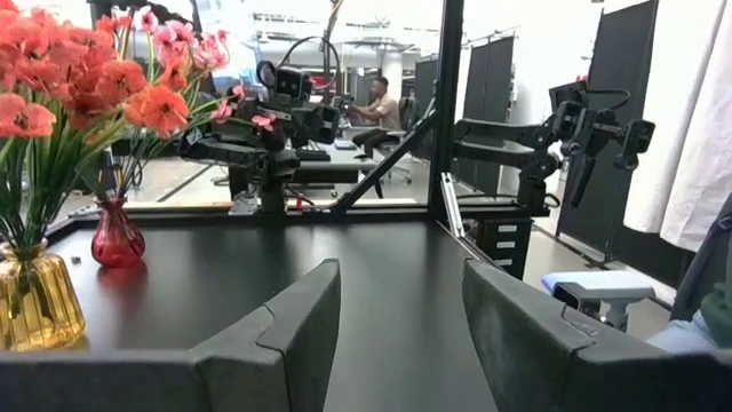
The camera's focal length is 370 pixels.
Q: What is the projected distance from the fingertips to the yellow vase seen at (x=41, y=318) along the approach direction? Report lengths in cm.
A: 20.9
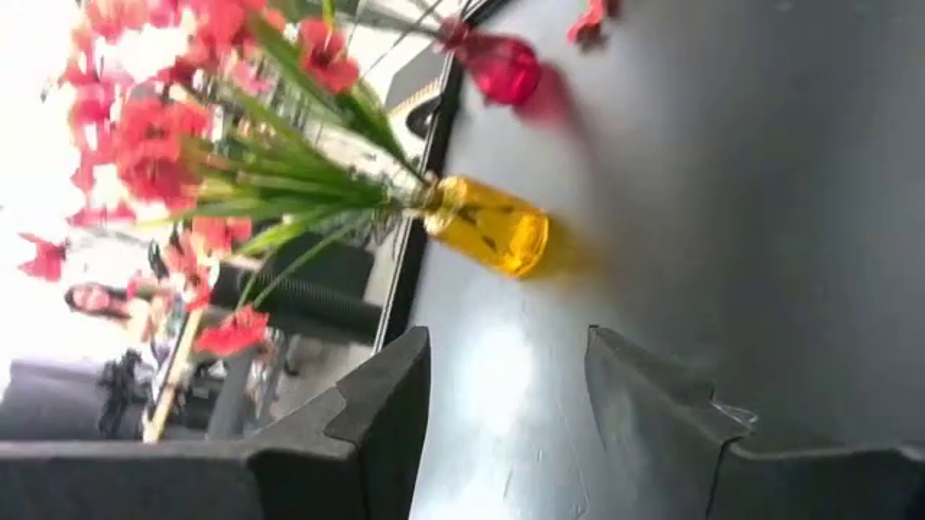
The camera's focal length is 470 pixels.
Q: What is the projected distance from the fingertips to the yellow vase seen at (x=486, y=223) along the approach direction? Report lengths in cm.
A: 25.5
